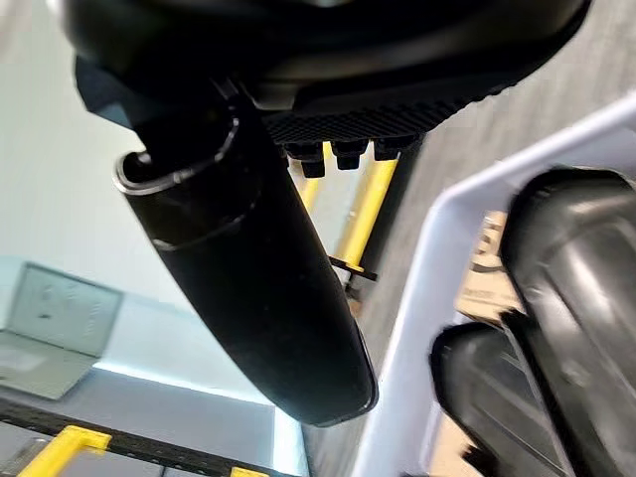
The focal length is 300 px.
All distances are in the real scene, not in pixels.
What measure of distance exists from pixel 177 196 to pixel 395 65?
0.04 m

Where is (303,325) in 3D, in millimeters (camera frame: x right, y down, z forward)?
(-3, 18, 69)

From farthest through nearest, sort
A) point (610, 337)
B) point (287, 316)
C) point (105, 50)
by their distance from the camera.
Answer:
point (610, 337)
point (287, 316)
point (105, 50)

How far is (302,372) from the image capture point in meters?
0.08

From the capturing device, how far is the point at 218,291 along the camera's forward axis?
6.2cm

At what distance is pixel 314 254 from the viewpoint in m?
0.07

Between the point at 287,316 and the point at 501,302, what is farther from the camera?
the point at 501,302

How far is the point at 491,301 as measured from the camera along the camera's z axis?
0.34 meters

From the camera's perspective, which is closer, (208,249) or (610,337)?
(208,249)

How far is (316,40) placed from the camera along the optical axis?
0.05 metres

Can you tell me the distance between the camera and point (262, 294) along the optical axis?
63 mm

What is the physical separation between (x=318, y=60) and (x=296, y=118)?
1.6cm

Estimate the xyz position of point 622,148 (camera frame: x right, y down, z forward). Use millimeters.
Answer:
(243, -77, 235)

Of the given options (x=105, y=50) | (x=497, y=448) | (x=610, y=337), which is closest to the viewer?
(x=105, y=50)

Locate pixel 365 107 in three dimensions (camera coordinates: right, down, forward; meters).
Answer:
(0.010, -0.029, 0.062)

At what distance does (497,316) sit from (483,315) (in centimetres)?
2.1

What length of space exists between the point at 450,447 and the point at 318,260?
0.40 meters

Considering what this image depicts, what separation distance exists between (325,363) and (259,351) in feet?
0.06

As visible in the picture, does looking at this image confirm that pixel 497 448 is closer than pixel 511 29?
No

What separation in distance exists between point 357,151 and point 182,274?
7.9cm

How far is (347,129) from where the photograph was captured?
2.88 inches

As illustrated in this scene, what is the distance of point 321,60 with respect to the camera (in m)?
0.05

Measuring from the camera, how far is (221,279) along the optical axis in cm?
6.0
